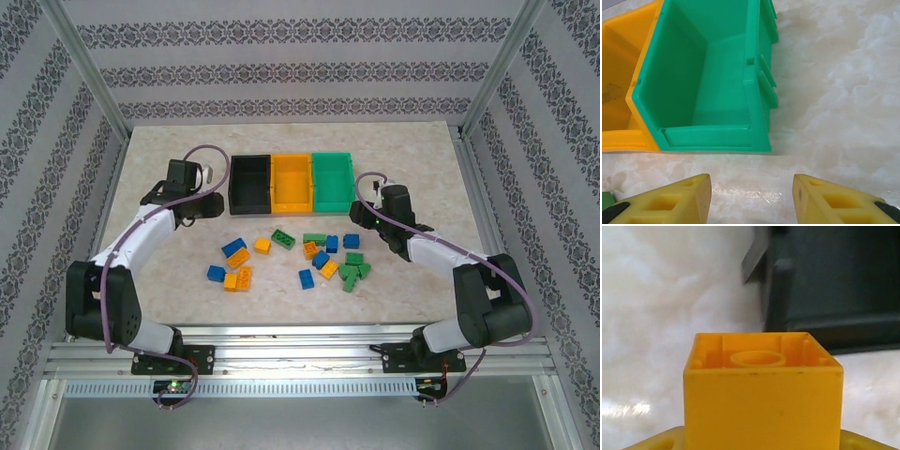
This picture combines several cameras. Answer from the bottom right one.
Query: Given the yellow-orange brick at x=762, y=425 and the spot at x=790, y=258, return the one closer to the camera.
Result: the yellow-orange brick at x=762, y=425
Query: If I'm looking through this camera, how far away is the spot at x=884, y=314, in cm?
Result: roughly 19.6 centimetres
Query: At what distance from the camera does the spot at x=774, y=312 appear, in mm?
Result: roughly 169 millimetres
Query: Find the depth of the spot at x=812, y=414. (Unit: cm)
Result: roughly 7.4 centimetres
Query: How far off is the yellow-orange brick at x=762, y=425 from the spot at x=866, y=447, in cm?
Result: roughly 2.6 centimetres
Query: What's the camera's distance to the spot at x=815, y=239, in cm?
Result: roughly 23.7 centimetres
